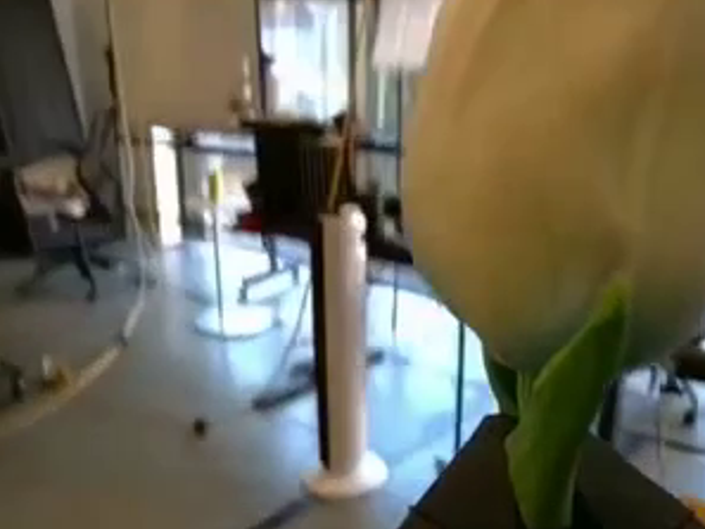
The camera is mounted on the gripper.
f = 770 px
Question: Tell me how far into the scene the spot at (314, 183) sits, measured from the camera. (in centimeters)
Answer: Its depth is about 260.9cm.

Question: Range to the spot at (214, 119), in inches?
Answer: It's about 159.6in away.

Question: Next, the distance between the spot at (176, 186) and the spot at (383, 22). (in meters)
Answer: They're about 1.866m apart.

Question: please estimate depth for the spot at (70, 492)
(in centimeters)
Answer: Maybe 275.5cm.

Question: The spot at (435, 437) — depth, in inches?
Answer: I'd say 119.3in.

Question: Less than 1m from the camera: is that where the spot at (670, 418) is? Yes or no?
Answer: no

